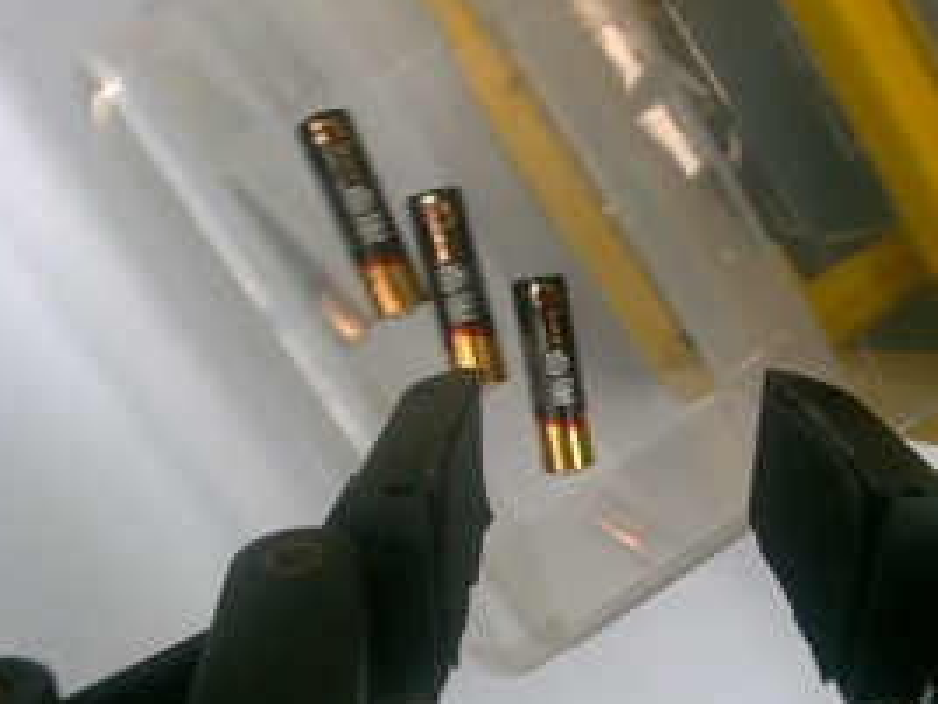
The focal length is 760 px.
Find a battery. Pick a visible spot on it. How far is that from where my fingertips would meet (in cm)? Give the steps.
Where the fingertips would meet: at (619, 457), depth ≈ 11.2 cm
Battery: at (330, 138), depth ≈ 17.6 cm
Forward = object depth − fingertip depth = 17.6 − 11.2 = 6.4 cm
Right of the fingertips ≈ -6.2 cm
Down from the fingertips ≈ -7.0 cm
Total distance = √(forward² + right² + down²) = √(6.4² + (-6.2)² + (-7.0)²) = 11.3 cm
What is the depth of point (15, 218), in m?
0.283
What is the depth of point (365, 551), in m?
0.075
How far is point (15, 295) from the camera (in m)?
0.286
